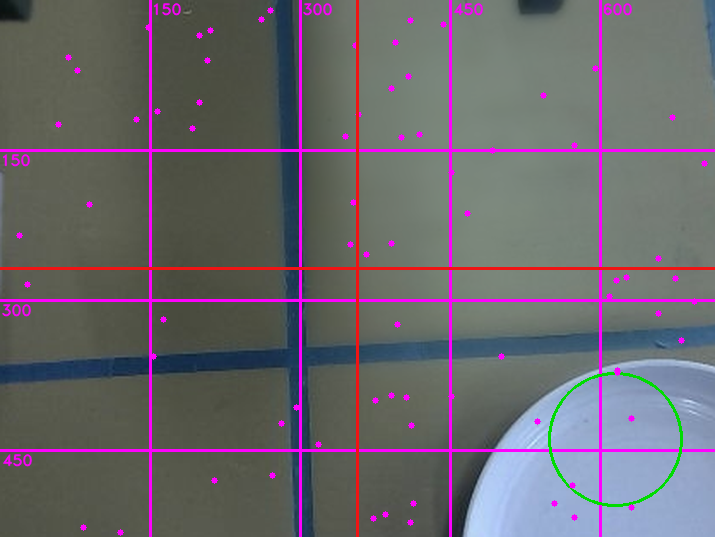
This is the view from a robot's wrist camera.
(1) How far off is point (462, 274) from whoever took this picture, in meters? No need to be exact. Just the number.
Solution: 0.42
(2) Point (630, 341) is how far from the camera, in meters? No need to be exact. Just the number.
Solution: 0.42
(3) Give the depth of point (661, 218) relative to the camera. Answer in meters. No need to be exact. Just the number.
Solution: 0.43
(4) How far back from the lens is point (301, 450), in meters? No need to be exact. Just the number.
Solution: 0.41
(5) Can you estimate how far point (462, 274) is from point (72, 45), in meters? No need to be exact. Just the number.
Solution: 0.25
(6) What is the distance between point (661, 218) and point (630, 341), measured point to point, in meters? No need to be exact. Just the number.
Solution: 0.07
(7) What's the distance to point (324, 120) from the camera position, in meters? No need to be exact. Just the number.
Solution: 0.44
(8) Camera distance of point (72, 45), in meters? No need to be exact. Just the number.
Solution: 0.44
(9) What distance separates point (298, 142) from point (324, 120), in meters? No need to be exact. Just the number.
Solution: 0.02
